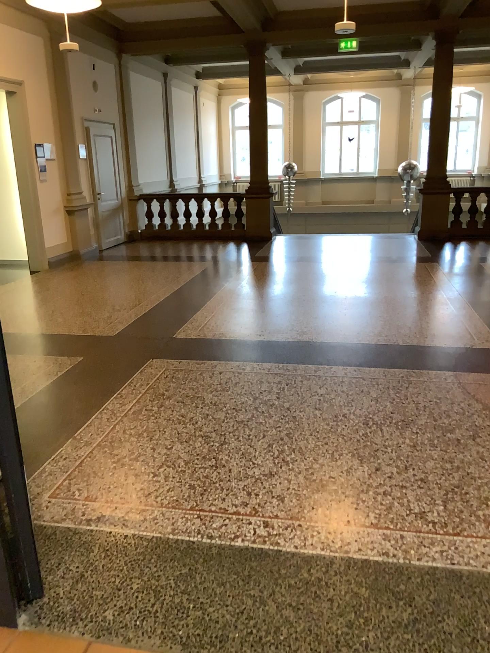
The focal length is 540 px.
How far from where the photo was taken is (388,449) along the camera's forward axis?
286 cm

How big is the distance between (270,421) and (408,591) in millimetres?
1403

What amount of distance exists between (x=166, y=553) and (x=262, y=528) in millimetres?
413

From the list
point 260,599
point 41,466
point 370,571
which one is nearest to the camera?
point 260,599

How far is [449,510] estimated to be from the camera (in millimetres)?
2357

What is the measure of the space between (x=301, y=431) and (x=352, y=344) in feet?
5.13

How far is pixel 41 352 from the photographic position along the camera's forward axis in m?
4.46

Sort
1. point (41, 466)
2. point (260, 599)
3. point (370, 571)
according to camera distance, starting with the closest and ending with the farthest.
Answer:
point (260, 599) < point (370, 571) < point (41, 466)

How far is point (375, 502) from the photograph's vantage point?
242cm

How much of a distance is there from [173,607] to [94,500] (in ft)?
2.57

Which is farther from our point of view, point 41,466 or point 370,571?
point 41,466

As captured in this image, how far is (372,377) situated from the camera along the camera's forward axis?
12.5 feet

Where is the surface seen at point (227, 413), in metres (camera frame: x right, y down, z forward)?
(-0.10, 0.58, 3.32)

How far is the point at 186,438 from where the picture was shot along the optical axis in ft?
9.93

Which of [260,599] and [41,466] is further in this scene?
[41,466]

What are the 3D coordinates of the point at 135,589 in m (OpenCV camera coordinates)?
(-0.39, 0.97, 1.96)

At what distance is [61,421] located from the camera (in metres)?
3.30

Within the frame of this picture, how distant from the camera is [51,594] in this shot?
1940 mm

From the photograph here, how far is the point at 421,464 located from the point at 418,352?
1689 mm

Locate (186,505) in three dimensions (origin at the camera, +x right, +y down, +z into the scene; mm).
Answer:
(-259, 835, 2439)

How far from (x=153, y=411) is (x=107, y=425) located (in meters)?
0.30

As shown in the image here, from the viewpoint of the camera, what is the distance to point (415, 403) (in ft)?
11.1
